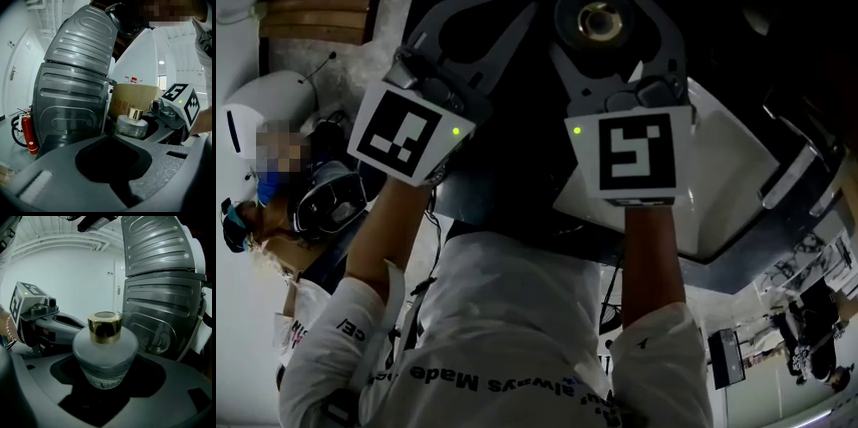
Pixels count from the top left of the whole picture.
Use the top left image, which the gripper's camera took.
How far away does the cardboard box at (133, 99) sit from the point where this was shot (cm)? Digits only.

56.9

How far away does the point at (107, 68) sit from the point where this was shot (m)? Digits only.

0.438

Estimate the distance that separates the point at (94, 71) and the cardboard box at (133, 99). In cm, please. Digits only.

43.1

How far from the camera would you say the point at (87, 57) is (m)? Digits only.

0.359

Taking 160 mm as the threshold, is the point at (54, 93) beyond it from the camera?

Yes

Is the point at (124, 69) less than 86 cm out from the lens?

No

